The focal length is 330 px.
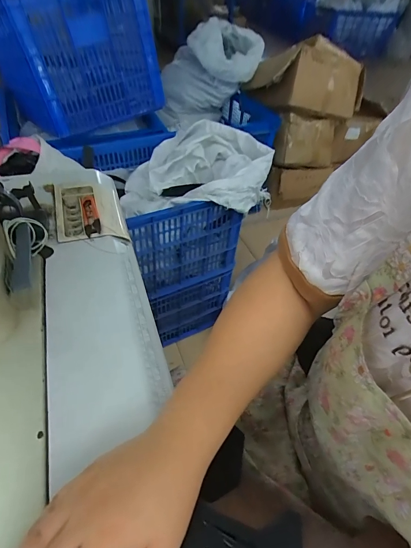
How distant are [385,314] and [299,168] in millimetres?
1489

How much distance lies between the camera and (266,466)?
42.1 cm

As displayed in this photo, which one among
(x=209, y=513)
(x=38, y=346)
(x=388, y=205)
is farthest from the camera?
(x=38, y=346)

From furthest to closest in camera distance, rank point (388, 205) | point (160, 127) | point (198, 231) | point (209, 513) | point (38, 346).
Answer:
point (160, 127)
point (198, 231)
point (38, 346)
point (209, 513)
point (388, 205)

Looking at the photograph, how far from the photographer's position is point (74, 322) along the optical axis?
472mm

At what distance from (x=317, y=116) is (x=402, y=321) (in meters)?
1.504

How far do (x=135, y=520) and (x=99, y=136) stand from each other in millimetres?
1158

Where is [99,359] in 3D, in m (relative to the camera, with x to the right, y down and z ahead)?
(-0.158, 0.128, 0.487)

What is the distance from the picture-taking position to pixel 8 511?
25.8cm

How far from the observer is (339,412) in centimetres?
27.0

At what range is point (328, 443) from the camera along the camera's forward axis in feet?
1.049

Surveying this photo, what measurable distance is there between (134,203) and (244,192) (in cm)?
28.1

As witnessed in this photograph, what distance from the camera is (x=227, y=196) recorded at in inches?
31.99

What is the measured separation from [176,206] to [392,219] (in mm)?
595

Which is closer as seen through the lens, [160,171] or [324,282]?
[324,282]

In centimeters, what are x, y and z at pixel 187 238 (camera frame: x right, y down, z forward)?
(-4.9, -9.5, 87.4)

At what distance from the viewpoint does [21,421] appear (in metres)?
0.303

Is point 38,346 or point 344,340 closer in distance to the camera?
point 344,340

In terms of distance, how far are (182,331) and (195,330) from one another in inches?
2.14

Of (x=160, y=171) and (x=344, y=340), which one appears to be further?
(x=160, y=171)

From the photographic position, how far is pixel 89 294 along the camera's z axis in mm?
472

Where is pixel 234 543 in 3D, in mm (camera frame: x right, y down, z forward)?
(22, 207, 251)

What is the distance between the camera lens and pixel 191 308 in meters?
1.089
